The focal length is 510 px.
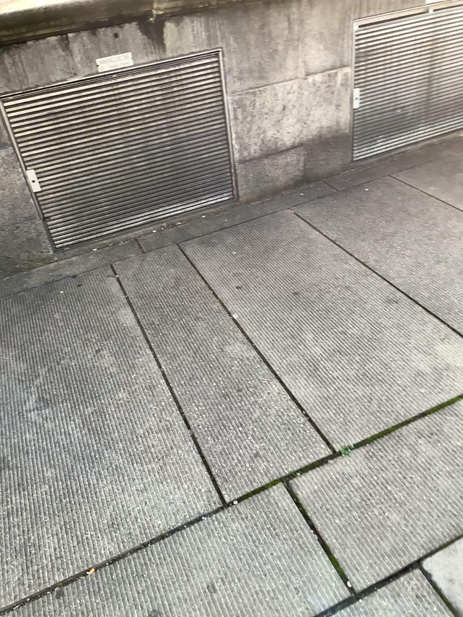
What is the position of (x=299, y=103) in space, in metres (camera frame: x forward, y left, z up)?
(3.06, -0.41, 1.19)

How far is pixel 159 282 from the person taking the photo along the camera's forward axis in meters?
2.68

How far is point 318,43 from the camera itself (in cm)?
291

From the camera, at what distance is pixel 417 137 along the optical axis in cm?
357

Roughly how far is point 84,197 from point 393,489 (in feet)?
7.22

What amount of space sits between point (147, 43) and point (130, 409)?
5.96 ft

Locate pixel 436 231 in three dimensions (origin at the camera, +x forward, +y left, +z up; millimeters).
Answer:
(2734, -1105, 378)

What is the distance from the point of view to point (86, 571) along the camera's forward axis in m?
1.47

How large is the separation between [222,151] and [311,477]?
2.06 meters

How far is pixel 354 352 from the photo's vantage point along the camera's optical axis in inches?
81.1

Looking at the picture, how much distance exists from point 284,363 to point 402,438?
0.55 metres

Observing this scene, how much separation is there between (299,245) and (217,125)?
2.81ft

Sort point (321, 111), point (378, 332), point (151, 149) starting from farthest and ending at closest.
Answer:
1. point (321, 111)
2. point (151, 149)
3. point (378, 332)

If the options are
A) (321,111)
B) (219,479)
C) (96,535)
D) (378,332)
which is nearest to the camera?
(96,535)

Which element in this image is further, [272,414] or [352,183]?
[352,183]

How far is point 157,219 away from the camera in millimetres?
3094

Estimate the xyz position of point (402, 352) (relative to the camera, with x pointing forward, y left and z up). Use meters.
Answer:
(2.03, -0.68, -0.20)

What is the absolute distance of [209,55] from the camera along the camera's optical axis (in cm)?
272

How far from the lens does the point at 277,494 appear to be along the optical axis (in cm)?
159

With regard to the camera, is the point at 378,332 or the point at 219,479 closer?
the point at 219,479

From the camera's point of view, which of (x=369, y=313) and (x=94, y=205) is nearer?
(x=369, y=313)

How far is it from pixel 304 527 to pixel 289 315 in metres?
1.01

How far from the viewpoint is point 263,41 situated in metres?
2.80
